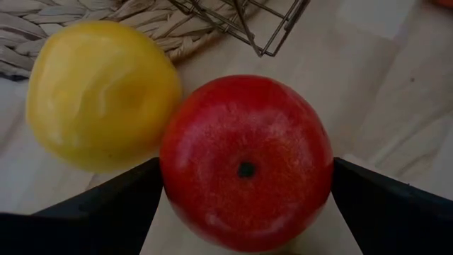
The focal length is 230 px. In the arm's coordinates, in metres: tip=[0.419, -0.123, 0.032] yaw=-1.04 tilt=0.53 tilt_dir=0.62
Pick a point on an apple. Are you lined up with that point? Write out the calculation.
Apple: at (245, 163)
Where the gripper would land: (249, 169)
Offset right in the image: about -0.002 m
Offset up in the image: about 0.002 m
Image right, in the arm's axes = (cos(yaw), sin(yaw)) = (cos(-1.04), sin(-1.04)) = (0.506, -0.862)
Image up, in the arm's axes = (-sin(yaw), cos(yaw)) = (0.862, 0.506)
Move = offset right * image right + offset up * image up = -0.002 * (0.506, -0.862) + 0.002 * (0.862, 0.506) = (0.001, 0.003) m
New position = tip + move = (0.419, -0.123) + (0.001, 0.003) = (0.420, -0.120) m
Distance to move = sqrt(0.001^2 + 0.003^2) = 0.003 m
Lined up (within 0.02 m)? 0.003 < 0.02, so yes
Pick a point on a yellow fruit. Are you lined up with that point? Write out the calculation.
Yellow fruit: at (99, 92)
Where the gripper would land: (249, 169)
Offset right in the image: about -0.065 m
Offset up in the image: about 0.034 m
Image right, in the arm's axes = (cos(yaw), sin(yaw)) = (cos(-1.04), sin(-1.04)) = (0.506, -0.862)
Image up, in the arm's axes = (-sin(yaw), cos(yaw)) = (0.862, 0.506)
Move = offset right * image right + offset up * image up = -0.065 * (0.506, -0.862) + 0.034 * (0.862, 0.506) = (-0.004, 0.073) m
New position = tip + move = (0.419, -0.123) + (-0.004, 0.073) = (0.415, -0.050) m
Distance to move = sqrt((-0.004)^2 + 0.073^2) = 0.073 m
Lined up (within 0.02 m)? 0.073 >= 0.02, so no
